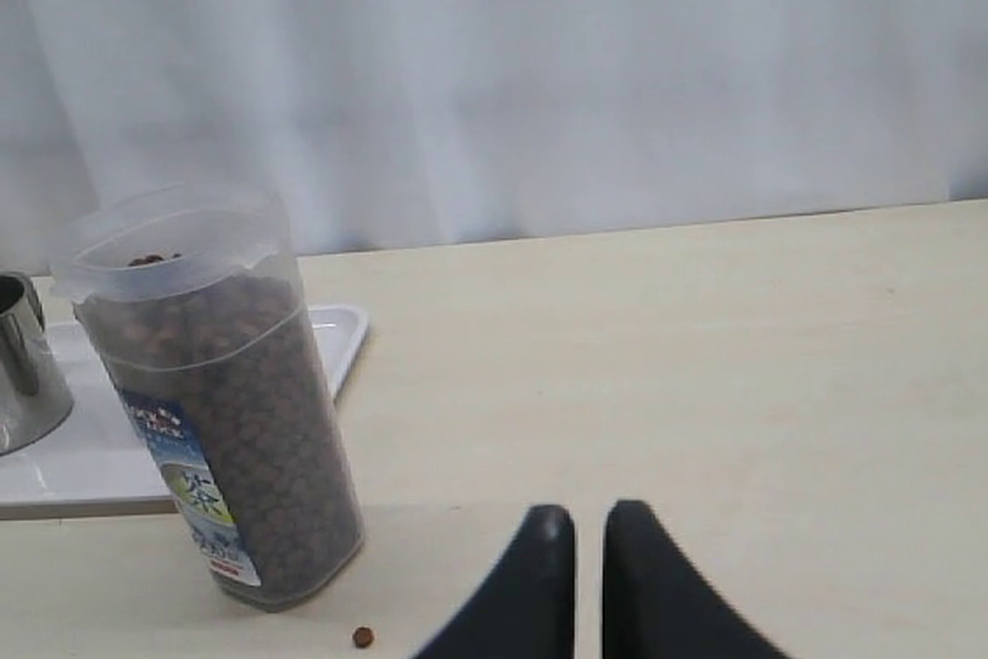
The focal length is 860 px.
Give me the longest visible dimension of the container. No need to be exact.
approx. 180 millimeters
